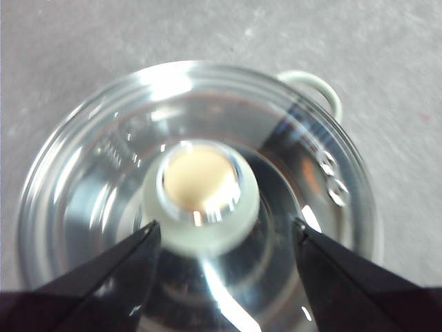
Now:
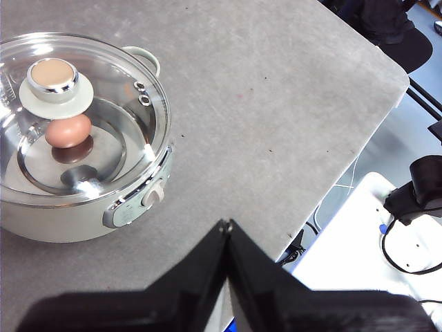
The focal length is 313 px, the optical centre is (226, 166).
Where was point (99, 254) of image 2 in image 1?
out of view
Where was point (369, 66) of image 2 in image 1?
out of view
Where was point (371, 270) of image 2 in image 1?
out of view
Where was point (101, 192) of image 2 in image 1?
out of view
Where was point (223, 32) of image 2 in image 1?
[394, 13]
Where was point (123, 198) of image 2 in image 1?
out of view
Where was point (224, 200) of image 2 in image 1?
hidden
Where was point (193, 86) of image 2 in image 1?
[355, 104]
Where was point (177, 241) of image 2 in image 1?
out of view
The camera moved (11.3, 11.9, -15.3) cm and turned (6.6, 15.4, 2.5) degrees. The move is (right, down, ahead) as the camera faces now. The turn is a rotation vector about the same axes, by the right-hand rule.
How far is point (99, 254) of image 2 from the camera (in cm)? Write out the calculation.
Match in image 1: out of view, so can't triangulate
Estimated depth ~ 42.1 cm
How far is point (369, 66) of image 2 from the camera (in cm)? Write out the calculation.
Match in image 1: out of view, so can't triangulate
Estimated depth ~ 77.8 cm
